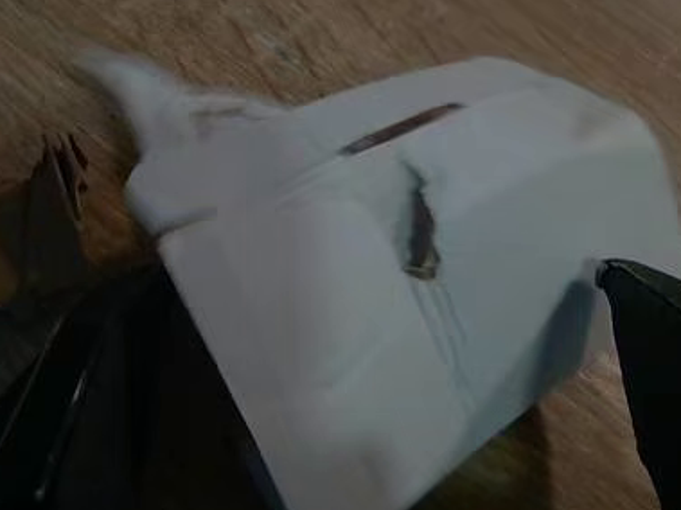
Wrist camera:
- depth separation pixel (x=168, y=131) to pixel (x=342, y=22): 0.9 in
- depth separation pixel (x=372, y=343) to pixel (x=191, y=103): 1.3 in
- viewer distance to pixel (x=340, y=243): 3.6 in
